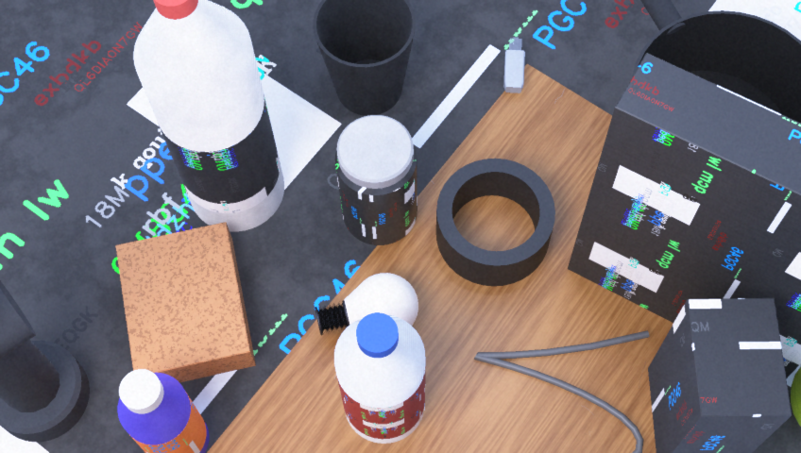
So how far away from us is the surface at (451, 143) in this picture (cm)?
111.2 centimeters
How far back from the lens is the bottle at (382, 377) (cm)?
86.4 centimeters
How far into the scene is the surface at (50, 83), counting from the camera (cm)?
114.7 centimeters
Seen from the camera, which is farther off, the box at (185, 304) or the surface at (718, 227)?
the box at (185, 304)
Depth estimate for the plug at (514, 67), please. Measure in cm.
112.7 centimeters
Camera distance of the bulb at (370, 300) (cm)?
98.9 centimeters
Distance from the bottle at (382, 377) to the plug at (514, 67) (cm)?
39.0 centimeters
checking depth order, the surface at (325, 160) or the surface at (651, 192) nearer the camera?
the surface at (651, 192)
